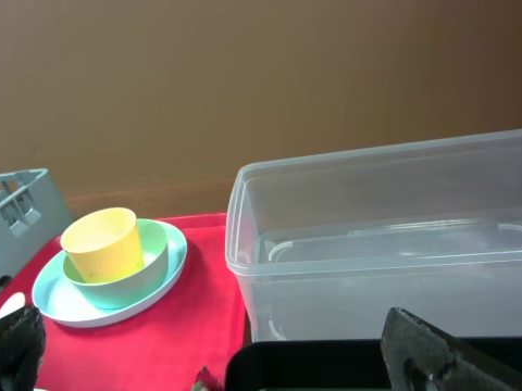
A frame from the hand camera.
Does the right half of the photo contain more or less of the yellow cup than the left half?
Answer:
less
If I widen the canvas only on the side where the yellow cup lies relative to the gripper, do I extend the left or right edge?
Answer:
left
